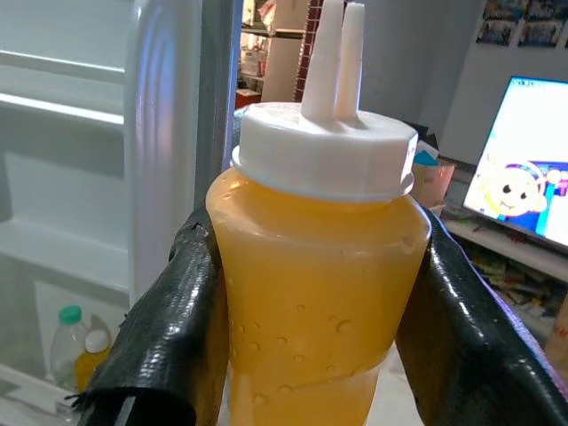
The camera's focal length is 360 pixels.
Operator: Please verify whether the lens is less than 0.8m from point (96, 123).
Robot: yes
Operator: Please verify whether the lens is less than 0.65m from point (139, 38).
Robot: yes
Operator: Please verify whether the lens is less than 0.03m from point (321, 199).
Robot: no
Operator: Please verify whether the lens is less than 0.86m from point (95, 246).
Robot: yes
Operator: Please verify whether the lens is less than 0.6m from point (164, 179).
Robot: yes
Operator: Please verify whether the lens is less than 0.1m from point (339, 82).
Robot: yes
